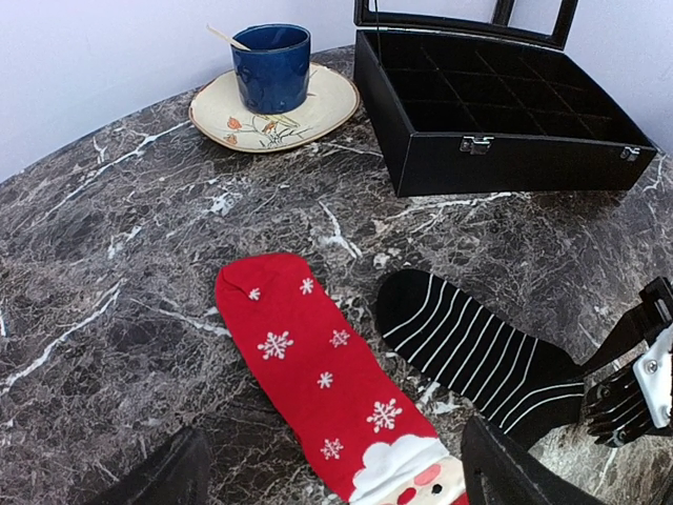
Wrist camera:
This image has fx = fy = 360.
To pass between the red sock at [376, 452] and the black sock at [522, 381] without going around either, which side of the black sock at [522, 381] should the fingers skim past, right or left? Answer: left
If this photo were mirrored by mistake, on which side of the red sock at [376, 452] would the black sock at [522, 381] appear, right or left? Answer: left
Taking the top-left corner as the origin, which would have the maximum y pixel coordinate, the black sock at [522, 381] or the blue cup at [271, 71]? Answer: the black sock
Measuring sideways from the cream plate at [218, 113], which edge of the frame, left or right, could a ruler reach only in the longest distance? Answer: right
